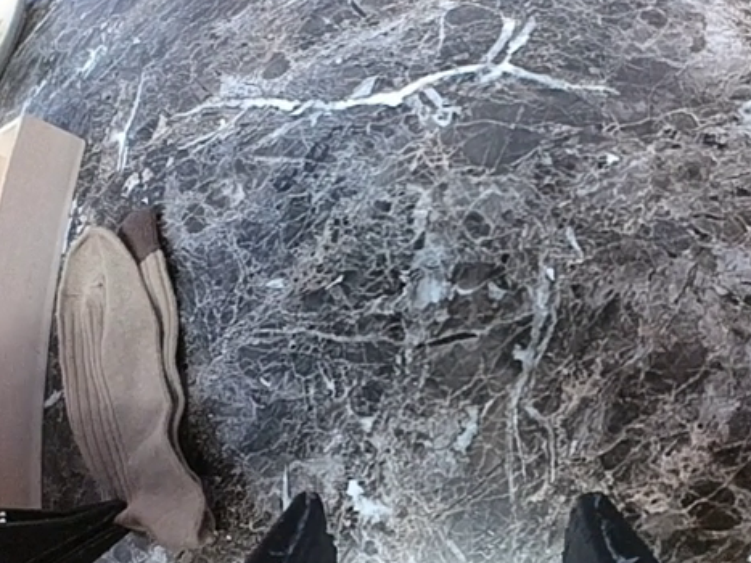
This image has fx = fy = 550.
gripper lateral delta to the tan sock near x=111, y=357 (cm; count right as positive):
-17
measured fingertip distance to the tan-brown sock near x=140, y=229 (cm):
25
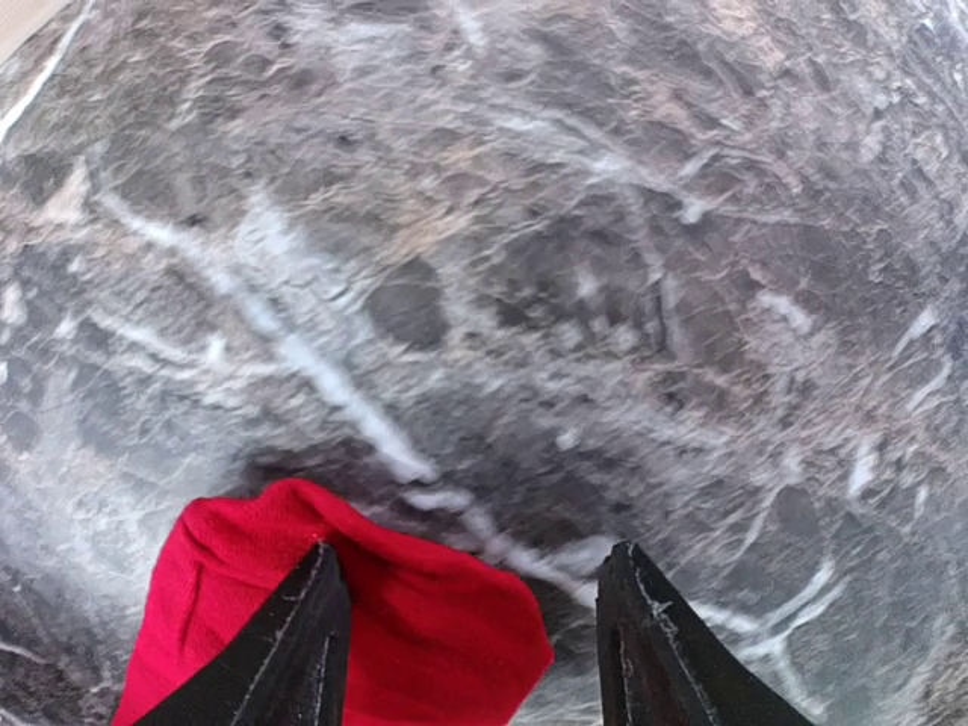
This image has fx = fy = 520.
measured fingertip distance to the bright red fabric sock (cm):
3
